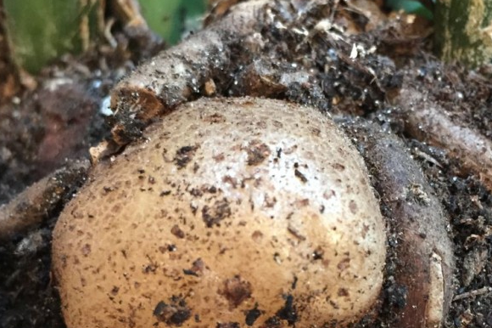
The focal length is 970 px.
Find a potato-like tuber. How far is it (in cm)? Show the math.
Pixel: (218, 241)
Opposite edges: (63, 308), (368, 180)
Size in the image = sqrt((368 - 63)**2 + (308 - 180)**2) = 331 px
True size ~ 5.7 cm
Depth = focal length * true size / size in the image = 970 * 5.7 / 331 = 16.7 cm
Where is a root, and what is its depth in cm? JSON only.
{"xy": [409, 236], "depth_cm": 17.5}
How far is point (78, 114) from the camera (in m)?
0.224
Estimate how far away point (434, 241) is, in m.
0.175
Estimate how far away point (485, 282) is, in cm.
17.7
